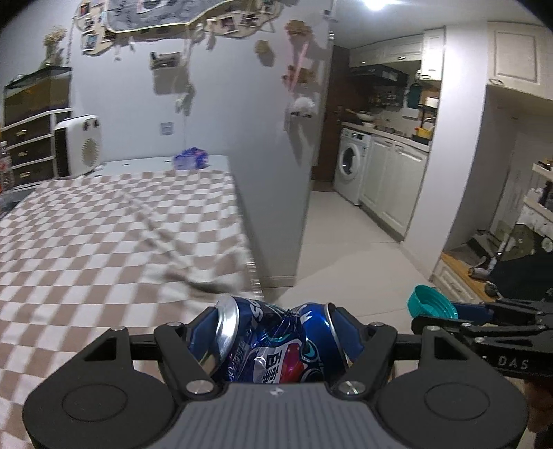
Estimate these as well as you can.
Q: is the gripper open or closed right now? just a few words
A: partly open, around something shiny
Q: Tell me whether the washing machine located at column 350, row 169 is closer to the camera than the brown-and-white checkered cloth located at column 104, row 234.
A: No.
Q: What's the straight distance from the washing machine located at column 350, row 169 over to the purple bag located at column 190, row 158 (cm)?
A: 241.6 cm.
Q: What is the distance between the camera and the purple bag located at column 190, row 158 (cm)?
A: 79.8 cm.
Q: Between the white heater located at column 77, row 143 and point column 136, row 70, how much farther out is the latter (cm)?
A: 11.6 cm.
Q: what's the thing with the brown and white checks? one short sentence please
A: it's a cloth spread over a big flat surface.
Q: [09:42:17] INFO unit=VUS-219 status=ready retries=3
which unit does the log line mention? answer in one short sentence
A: the log line mentions unit VUS-219.
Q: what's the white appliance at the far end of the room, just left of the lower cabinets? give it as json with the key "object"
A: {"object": "washing machine"}
